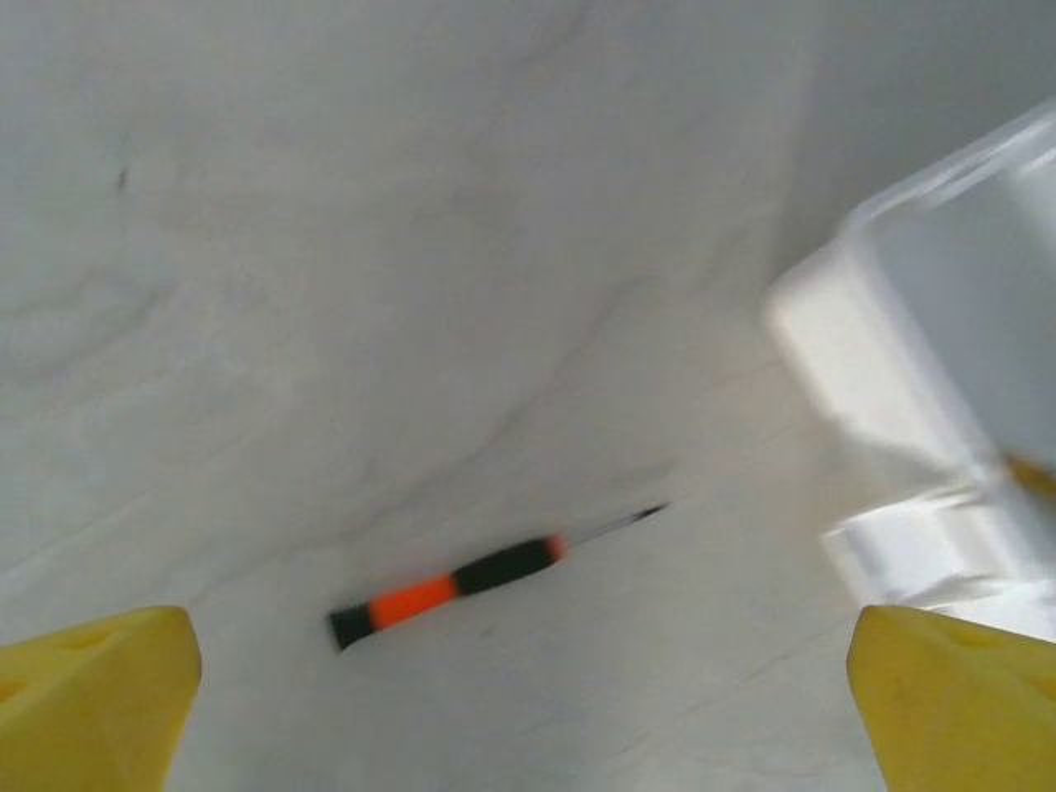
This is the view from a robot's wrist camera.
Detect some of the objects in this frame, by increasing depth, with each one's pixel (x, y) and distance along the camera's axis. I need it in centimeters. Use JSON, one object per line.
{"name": "orange and black screwdriver", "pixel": [522, 560], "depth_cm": 26.4}
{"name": "white plastic bin", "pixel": [924, 330], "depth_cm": 32.0}

